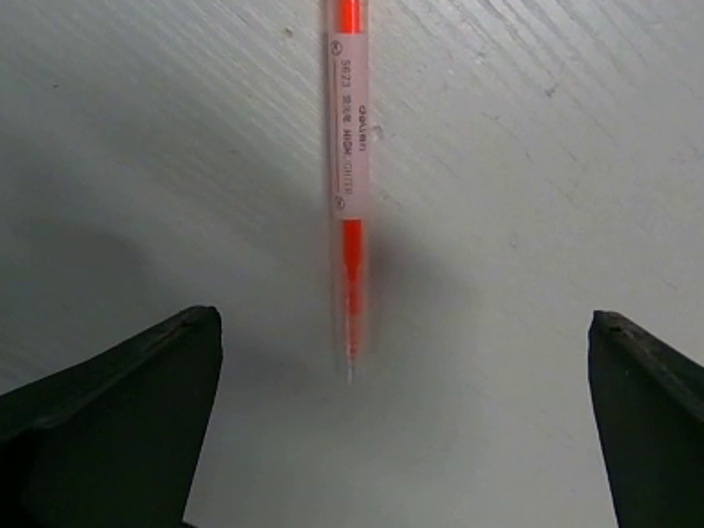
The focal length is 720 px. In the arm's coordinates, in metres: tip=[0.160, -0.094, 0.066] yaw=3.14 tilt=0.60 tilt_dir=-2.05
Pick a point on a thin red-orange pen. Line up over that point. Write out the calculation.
Thin red-orange pen: at (356, 187)
Spot straight below the gripper: (350, 241)
Gap right in the picture ≈ 0.003 m
Gap up in the picture ≈ 0.015 m
Picture right, in the arm's axes = (cos(yaw), sin(yaw)) = (cos(3.14), sin(3.14)) = (-1.000, 0.002)
Picture up, in the arm's axes = (-sin(yaw), cos(yaw)) = (-0.002, -1.000)
Move = gap right × picture right + gap up × picture up = 0.003 × (-1.000, 0.002) + 0.015 × (-0.002, -1.000) = (-0.003, -0.015) m
Goal = tip + move = (0.160, -0.094) + (-0.003, -0.015) = (0.157, -0.109) m
Length of the move = √((-0.003)² + (-0.015)²) = 0.015 m
Lined up before the move (within 0.02 m)? 0.015 < 0.02, so yes
